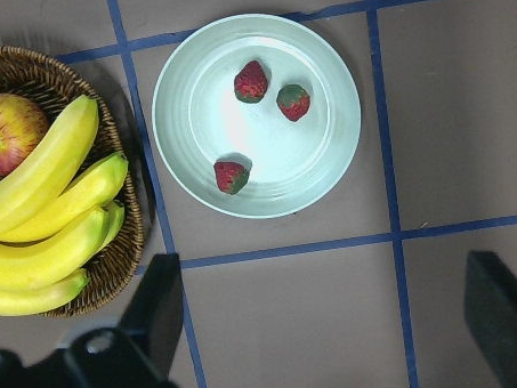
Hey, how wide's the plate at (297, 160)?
19.8 cm
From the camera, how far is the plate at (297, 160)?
About 53.4 cm.
